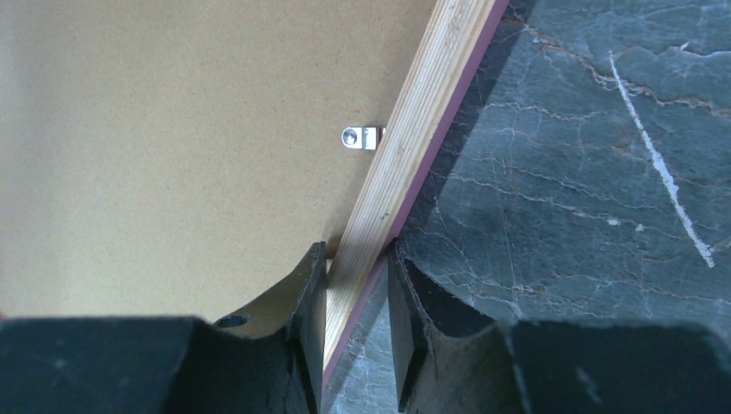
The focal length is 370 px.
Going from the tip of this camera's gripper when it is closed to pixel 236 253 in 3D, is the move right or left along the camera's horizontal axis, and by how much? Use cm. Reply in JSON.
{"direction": "left", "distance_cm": 6.1}

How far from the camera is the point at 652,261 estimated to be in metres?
0.115

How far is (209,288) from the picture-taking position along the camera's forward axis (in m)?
0.197

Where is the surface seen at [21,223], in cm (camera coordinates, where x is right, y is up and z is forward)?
(-24.7, -1.1, 26.8)

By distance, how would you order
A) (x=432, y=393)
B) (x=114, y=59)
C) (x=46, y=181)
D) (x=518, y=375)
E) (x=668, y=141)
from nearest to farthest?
(x=518, y=375) < (x=432, y=393) < (x=668, y=141) < (x=114, y=59) < (x=46, y=181)

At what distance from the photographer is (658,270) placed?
0.115 m

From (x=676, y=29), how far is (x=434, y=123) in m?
0.068

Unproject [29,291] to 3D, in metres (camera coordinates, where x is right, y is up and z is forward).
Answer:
(-0.261, -0.065, 0.289)

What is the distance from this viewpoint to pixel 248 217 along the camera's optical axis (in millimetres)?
175

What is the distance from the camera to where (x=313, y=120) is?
150 mm

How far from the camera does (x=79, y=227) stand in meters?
0.235

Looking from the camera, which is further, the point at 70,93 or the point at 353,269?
the point at 70,93

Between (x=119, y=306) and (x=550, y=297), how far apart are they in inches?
9.85

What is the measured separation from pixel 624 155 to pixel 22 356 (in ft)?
0.450

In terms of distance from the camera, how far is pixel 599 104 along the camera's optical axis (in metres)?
0.111

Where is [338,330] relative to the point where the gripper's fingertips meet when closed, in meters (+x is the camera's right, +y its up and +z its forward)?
(-0.009, -0.036, 0.011)

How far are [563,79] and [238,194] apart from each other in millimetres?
138

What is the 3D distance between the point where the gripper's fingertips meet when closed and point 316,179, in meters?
0.034

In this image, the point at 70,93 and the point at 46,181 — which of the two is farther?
the point at 46,181

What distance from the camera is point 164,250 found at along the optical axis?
204mm

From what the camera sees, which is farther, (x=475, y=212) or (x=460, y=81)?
(x=475, y=212)

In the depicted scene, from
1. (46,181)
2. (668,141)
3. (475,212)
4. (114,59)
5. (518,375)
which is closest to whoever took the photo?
(518,375)

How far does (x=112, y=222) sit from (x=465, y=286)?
203mm

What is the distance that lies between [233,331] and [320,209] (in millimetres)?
94

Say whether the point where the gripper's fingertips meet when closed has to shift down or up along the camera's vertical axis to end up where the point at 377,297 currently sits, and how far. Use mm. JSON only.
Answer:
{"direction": "down", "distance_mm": 22}

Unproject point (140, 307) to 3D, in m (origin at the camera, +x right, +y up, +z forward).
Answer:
(-0.137, -0.061, 0.228)

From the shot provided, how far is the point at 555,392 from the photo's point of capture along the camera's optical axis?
0.030m
